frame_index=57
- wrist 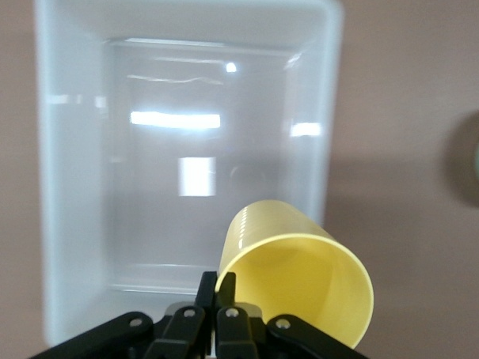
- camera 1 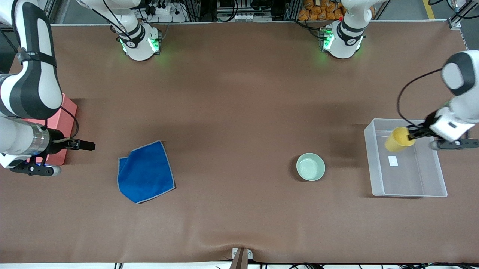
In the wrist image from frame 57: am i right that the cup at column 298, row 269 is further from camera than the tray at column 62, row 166 no
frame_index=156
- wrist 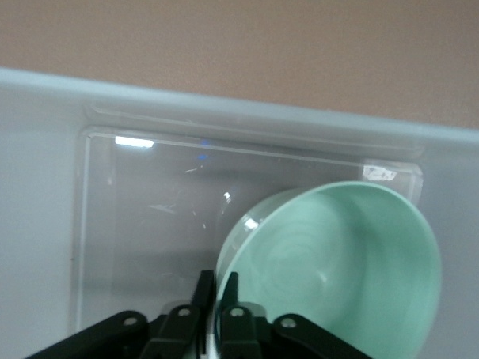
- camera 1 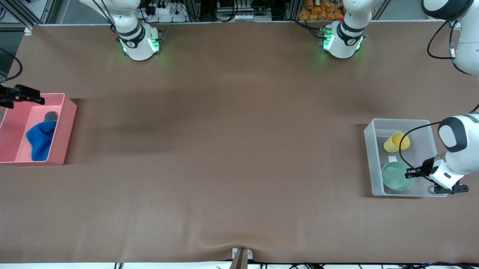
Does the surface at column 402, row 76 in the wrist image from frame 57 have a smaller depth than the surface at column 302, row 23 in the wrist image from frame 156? no
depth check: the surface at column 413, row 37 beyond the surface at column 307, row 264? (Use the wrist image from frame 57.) yes
